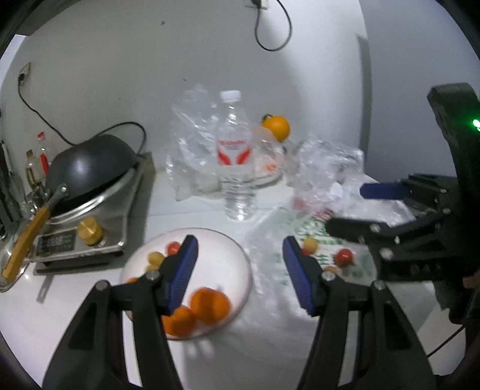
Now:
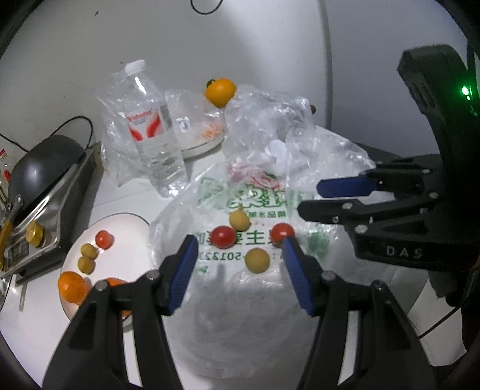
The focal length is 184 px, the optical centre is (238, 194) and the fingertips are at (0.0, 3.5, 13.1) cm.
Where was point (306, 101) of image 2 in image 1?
[361, 153]
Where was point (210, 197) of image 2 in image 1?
[283, 224]
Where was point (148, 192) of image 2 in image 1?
[216, 212]
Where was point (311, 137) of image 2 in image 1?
[361, 183]
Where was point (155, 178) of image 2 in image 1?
[226, 200]
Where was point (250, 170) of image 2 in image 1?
[316, 206]
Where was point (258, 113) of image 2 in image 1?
[325, 158]
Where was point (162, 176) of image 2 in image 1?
[234, 200]
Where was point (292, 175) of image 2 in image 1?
[347, 212]
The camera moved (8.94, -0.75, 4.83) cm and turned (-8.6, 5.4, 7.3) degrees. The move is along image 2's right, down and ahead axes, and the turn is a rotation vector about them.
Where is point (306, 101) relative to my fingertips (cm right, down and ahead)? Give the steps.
Match in image 1: (361, 153)
Lens distortion: too large to triangulate
Depth ≈ 24.5 cm
Right of the camera ≈ 10.5 cm
Down from the camera ≈ -14.2 cm
From the fingertips = (right, down, depth) - fingertips = (10.5, -14.2, 24.5) - (0.0, 3.5, 13.1) = (10.5, -17.7, 11.4) cm
If I closed now, would that point be between the fingertips? no
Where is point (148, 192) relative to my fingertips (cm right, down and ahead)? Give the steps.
Match in image 1: (216, 212)
Lens distortion: too large to triangulate
Depth ≈ 32.0 cm
Right of the camera ≈ -17.0 cm
Down from the camera ≈ -0.3 cm
From the fingertips = (right, down, depth) - fingertips = (-17.0, -0.3, 32.0) - (0.0, 3.5, 13.1) = (-17.0, -3.8, 18.9) cm
If I closed now, would that point be between the fingertips? no
